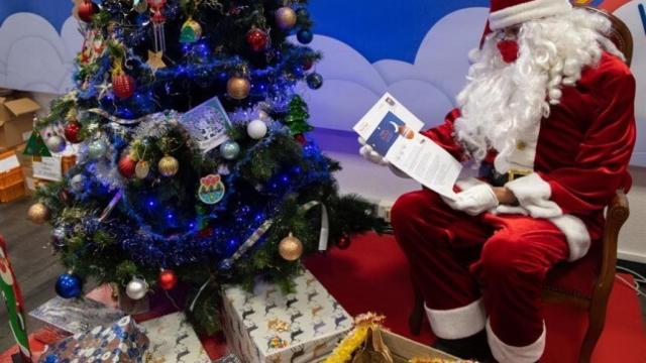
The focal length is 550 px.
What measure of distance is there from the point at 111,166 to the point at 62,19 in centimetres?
185

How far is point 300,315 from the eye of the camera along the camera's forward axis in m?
1.99

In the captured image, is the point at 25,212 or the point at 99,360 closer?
the point at 99,360

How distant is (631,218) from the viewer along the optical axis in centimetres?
255

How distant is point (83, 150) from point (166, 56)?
1.52 feet

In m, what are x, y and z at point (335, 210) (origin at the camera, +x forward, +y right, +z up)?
(2.56, 0.06, -0.13)

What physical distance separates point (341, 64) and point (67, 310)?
1.66 m

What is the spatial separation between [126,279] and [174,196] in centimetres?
37

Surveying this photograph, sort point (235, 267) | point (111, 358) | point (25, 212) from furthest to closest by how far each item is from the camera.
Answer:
point (25, 212), point (235, 267), point (111, 358)

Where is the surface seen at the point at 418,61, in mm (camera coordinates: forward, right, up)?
(2566, 443, 560)

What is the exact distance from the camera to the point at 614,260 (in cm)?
175

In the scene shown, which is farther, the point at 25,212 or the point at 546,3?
the point at 25,212

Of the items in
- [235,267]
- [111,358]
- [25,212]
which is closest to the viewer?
[111,358]

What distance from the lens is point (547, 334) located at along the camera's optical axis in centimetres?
222

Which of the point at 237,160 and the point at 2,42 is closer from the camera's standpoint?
the point at 237,160

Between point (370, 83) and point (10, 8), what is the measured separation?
2.46m

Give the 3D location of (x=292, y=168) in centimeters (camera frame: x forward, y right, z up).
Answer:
(227, -13, 5)

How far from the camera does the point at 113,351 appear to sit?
183 cm

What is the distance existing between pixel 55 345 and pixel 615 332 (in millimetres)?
2121

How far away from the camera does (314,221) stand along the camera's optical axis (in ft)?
7.66

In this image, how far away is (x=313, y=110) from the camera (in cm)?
290

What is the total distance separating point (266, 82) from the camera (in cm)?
213

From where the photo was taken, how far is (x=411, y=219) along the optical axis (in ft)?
6.59
